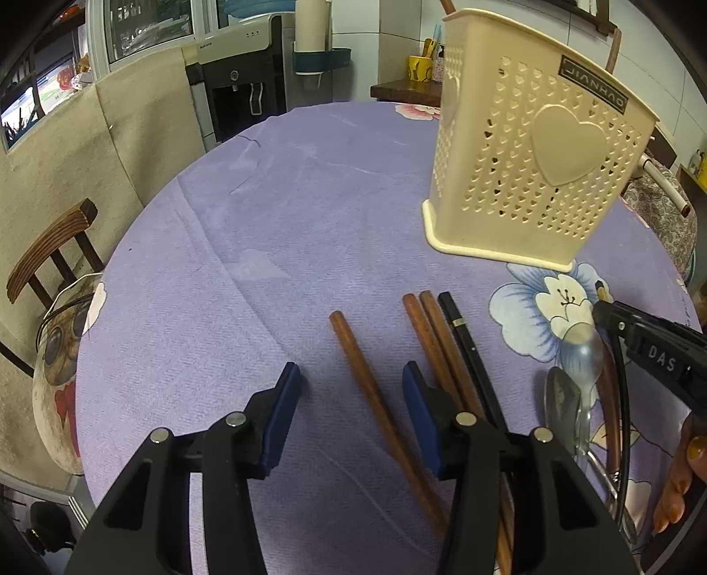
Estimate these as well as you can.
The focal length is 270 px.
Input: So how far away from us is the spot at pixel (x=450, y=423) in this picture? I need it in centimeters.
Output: 7.3 centimeters
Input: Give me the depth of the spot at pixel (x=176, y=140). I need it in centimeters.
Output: 62.5 centimeters
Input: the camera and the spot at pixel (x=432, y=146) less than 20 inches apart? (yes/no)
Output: Yes
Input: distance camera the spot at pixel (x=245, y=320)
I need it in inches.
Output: 5.7 inches
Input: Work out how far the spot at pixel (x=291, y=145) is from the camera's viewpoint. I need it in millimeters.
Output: 282 millimeters
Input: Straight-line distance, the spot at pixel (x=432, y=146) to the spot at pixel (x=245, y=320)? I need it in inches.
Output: 11.7 inches
